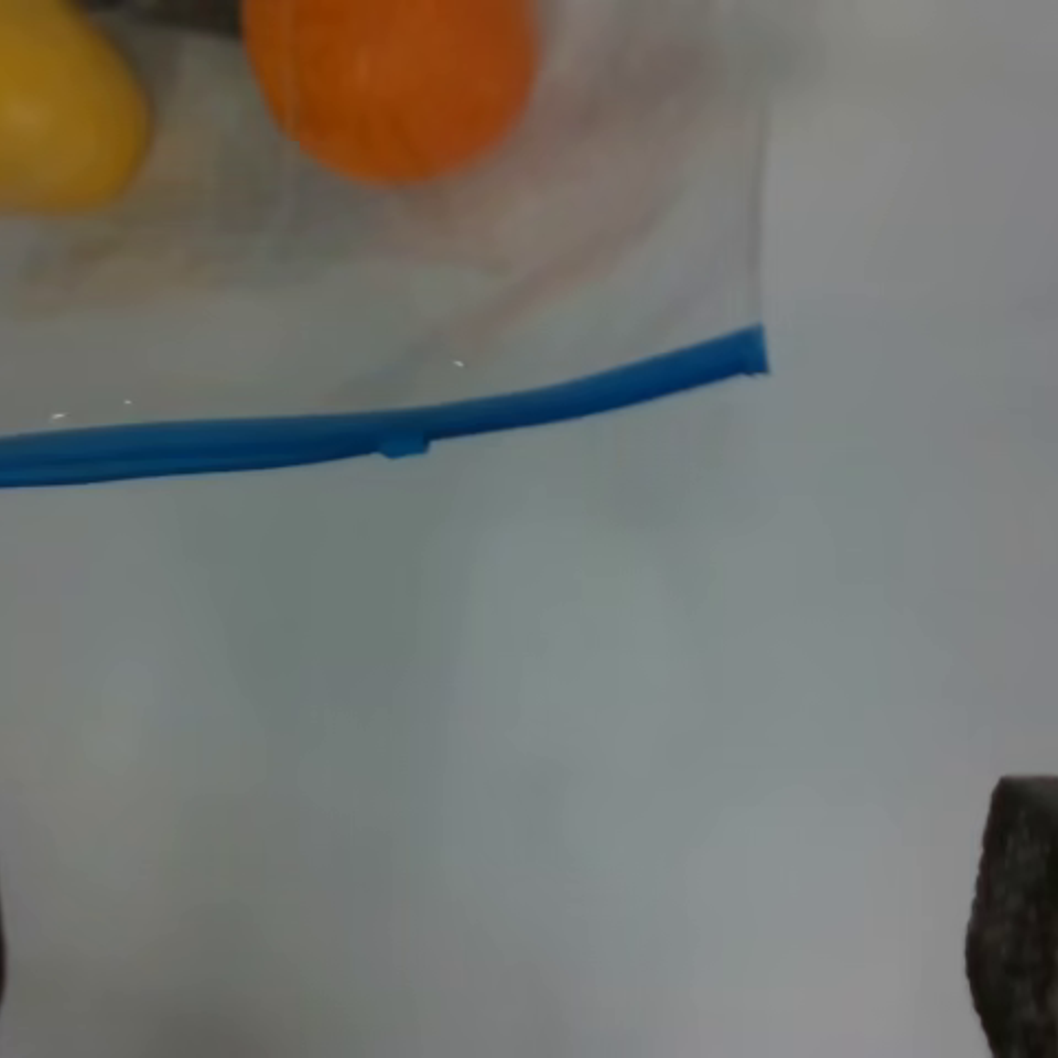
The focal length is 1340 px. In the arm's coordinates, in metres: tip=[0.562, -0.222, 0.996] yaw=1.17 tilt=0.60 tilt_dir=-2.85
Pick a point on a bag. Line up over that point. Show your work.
Bag: at (261, 309)
Where the gripper would land: (802, 691)
Error right in the picture ~ -0.158 m
Error up in the picture ~ 0.112 m
Picture right, in the arm's axes = (cos(yaw), sin(yaw)) = (cos(1.17), sin(1.17)) = (0.390, 0.921)
Picture up, in the arm's axes = (-sin(yaw), cos(yaw)) = (-0.921, 0.390)
Move = error right * picture right + error up * picture up = -0.158 * (0.390, 0.921) + 0.112 * (-0.921, 0.390) = (-0.165, -0.102) m
Target = tip + move = (0.562, -0.222) + (-0.165, -0.102) = (0.397, -0.324) m
Length of the move = sqrt((-0.165)**2 + (-0.102)**2) = 0.194 m
Lined up before the move (within 0.02 m)? 0.194 >= 0.02, so no
